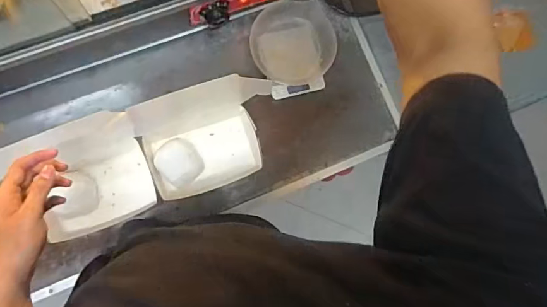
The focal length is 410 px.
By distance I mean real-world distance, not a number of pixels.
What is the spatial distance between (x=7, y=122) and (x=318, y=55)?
574 mm

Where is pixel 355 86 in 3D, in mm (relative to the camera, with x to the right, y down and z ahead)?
(157, -128, 778)

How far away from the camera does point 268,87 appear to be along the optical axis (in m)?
0.684

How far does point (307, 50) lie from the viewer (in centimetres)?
76.3

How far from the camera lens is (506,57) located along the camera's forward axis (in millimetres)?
1371

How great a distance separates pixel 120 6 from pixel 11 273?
1.337 ft

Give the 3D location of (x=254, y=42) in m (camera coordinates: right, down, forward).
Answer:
(-0.034, -0.203, 0.743)

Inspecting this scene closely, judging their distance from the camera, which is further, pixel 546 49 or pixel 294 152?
pixel 546 49

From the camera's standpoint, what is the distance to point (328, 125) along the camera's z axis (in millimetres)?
789

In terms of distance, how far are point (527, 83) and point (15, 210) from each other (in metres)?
1.473

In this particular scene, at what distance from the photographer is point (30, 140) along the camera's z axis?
1.854 feet

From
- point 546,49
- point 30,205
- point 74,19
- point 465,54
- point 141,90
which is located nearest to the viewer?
point 465,54

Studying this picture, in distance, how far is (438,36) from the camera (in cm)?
33.7

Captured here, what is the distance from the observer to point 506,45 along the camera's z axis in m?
0.878

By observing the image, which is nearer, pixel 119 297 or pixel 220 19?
pixel 119 297

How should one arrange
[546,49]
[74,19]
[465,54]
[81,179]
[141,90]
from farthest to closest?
1. [546,49]
2. [141,90]
3. [81,179]
4. [74,19]
5. [465,54]

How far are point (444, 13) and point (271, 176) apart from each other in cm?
47.5

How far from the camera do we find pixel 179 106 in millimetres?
721

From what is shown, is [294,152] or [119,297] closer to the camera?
[119,297]

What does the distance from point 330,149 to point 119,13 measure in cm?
43.5

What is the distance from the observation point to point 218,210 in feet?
2.456

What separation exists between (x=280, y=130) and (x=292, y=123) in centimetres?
2.6

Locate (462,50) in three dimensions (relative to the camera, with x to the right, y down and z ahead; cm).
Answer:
(15.0, -8.2, 32.8)
